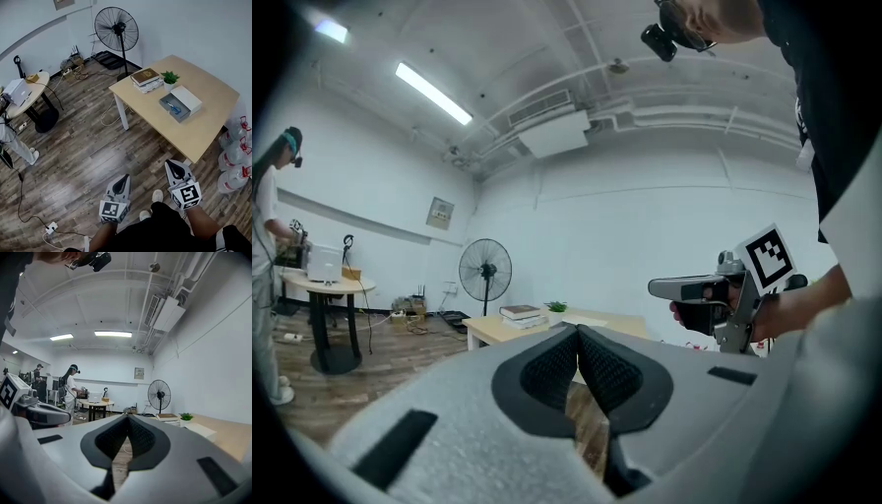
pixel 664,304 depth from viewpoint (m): 1.20
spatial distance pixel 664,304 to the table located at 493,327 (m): 1.37
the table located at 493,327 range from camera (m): 0.66
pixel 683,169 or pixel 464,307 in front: pixel 683,169
